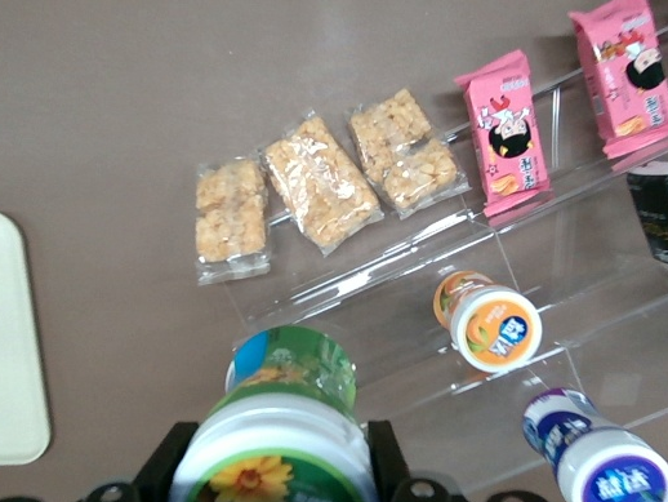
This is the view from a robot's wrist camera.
[request] Determine the distance from the green gum @ (276, 476) to the blue-lidded canister @ (608, 476). (in cm)
[reply] Taking depth into account, the green gum @ (276, 476) and the blue-lidded canister @ (608, 476) are 22.8 cm apart.
[request] I need the actual distance from the spot at pixel (111, 32) to the spot at pixel (81, 421), not the on-screen one. (in cm)
[reply] distance from the spot at pixel (111, 32) to the spot at pixel (81, 421) is roughly 39.1 cm
[request] What is the depth value of the blue-lidded canister @ (608, 476) in cm?
[reply] The estimated depth of the blue-lidded canister @ (608, 476) from the camera is 26.6 cm.
[request] In this image, is the spot at pixel (660, 177) over 20 cm away from the camera?
[reply] Yes
